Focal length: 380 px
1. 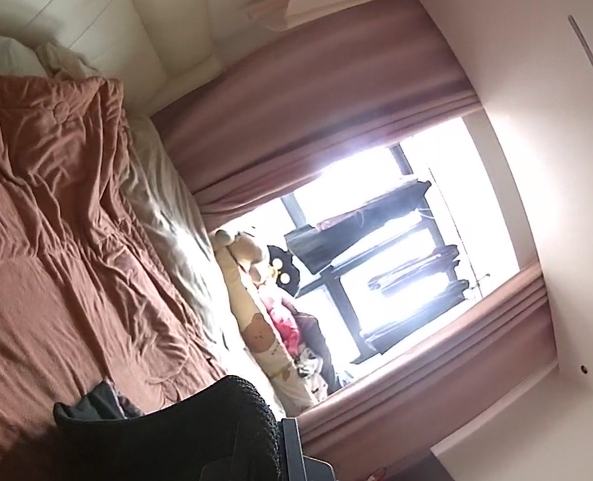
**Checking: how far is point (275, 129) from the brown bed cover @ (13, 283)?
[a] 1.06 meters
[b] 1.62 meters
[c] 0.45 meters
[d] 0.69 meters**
[b] 1.62 meters

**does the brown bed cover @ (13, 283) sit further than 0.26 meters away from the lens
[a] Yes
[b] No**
[a] Yes

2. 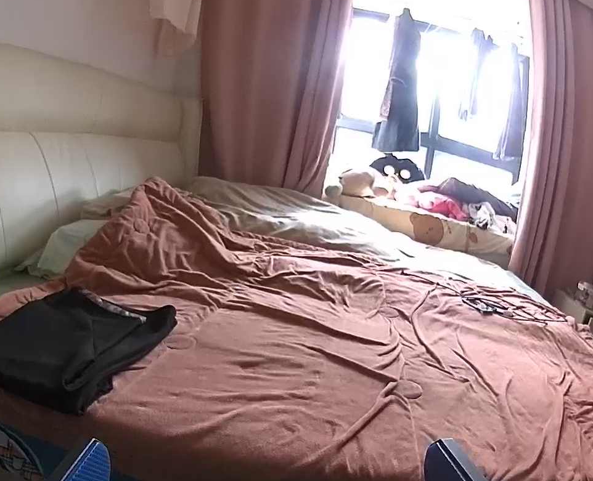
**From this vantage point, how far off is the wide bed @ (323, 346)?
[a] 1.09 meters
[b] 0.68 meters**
[b] 0.68 meters

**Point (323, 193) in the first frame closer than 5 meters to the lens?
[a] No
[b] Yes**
[b] Yes

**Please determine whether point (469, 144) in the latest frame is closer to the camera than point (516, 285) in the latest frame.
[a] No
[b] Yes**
[a] No

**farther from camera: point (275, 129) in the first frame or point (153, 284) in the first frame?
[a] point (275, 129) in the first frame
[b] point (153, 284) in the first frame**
[a] point (275, 129) in the first frame

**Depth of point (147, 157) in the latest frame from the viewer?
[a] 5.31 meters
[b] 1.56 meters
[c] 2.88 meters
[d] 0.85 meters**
[b] 1.56 meters

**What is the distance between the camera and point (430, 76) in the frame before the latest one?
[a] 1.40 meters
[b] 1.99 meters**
[b] 1.99 meters

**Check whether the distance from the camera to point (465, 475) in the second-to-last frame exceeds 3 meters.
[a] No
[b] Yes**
[a] No

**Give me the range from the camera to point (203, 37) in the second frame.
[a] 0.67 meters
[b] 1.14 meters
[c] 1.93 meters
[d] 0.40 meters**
[c] 1.93 meters

